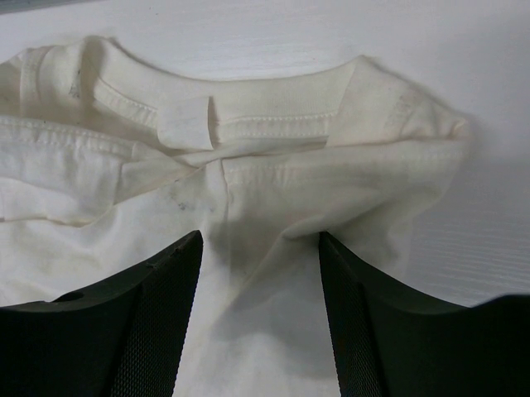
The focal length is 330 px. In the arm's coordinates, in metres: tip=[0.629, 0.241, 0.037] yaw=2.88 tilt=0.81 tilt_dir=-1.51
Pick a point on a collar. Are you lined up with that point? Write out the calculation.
Collar: pixel (273, 107)
Where the gripper would land if lowered vertically: (259, 237)
Gap right in the picture ~ 0.005 m
Gap up in the picture ~ 0.058 m
Picture right, in the arm's axes = (cos(yaw), sin(yaw)) = (cos(2.88), sin(2.88)) = (-0.966, 0.259)
Picture up, in the arm's axes = (-sin(yaw), cos(yaw)) = (-0.259, -0.966)
Move = gap right * picture right + gap up * picture up = 0.005 * (-0.966, 0.259) + 0.058 * (-0.259, -0.966) = (-0.020, -0.055) m
New position = tip + move = (0.629, 0.241) + (-0.020, -0.055) = (0.609, 0.186) m
Distance to move = sqrt((-0.020)**2 + (-0.055)**2) = 0.059 m
Lined up (within 0.02 m)? 0.059 >= 0.02, so no
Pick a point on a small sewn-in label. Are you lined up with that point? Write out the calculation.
Small sewn-in label: pixel (184, 124)
Where the gripper would land if lowered vertically: (259, 237)
Gap right in the picture ~ -0.038 m
Gap up in the picture ~ 0.052 m
Picture right, in the arm's axes = (cos(yaw), sin(yaw)) = (cos(2.88), sin(2.88)) = (-0.966, 0.259)
Picture up, in the arm's axes = (-sin(yaw), cos(yaw)) = (-0.259, -0.966)
Move = gap right * picture right + gap up * picture up = -0.038 * (-0.966, 0.259) + 0.052 * (-0.259, -0.966) = (0.023, -0.060) m
New position = tip + move = (0.629, 0.241) + (0.023, -0.060) = (0.652, 0.181) m
Distance to move = sqrt(0.023**2 + (-0.060)**2) = 0.064 m
Lined up (within 0.02 m)? 0.064 >= 0.02, so no
